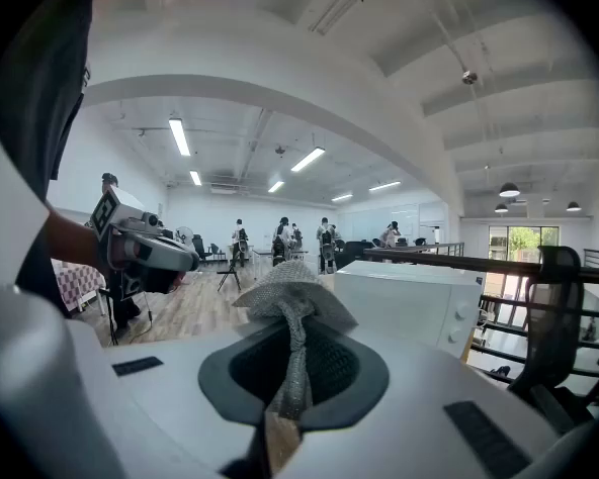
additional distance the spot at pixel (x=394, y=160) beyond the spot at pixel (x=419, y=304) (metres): 1.38
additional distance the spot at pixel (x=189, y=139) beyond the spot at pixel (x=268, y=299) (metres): 2.83
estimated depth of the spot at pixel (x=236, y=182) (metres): 5.61
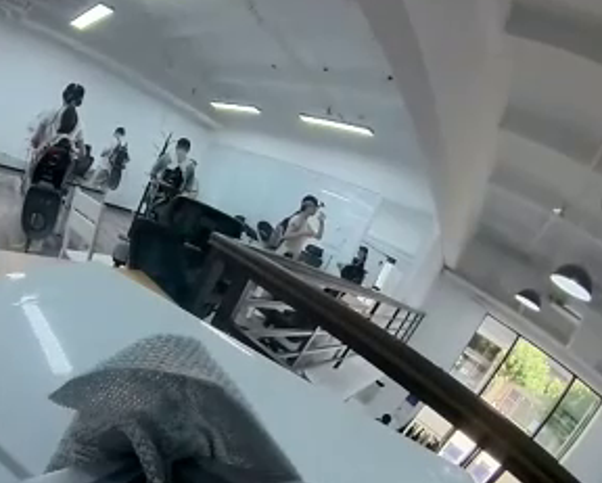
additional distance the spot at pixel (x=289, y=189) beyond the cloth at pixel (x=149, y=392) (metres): 6.05
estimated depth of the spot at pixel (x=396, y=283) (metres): 5.49
